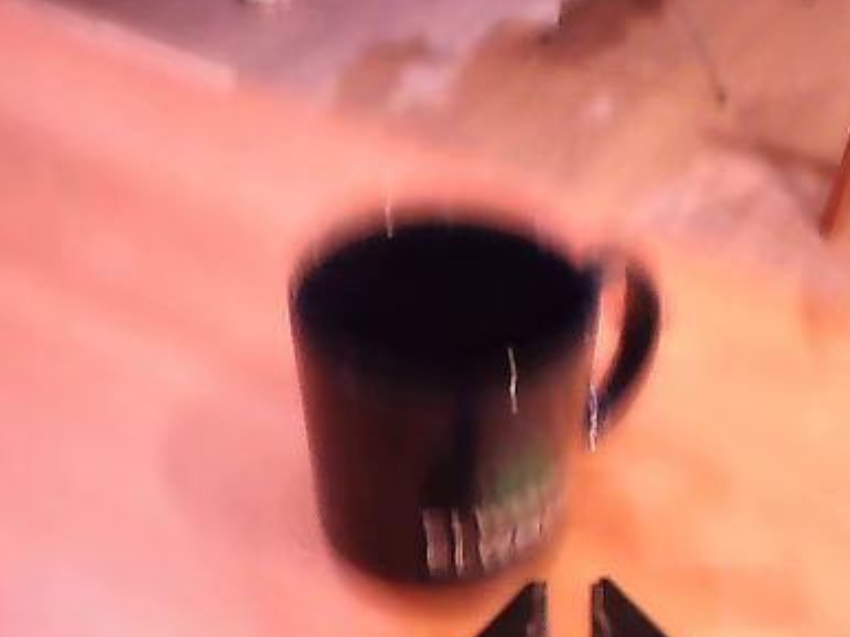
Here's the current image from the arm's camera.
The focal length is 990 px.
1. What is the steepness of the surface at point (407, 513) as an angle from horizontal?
89 degrees
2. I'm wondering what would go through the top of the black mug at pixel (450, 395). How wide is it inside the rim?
3.0 inches
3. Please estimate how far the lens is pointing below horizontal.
41 degrees
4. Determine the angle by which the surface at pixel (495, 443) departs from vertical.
1 degree
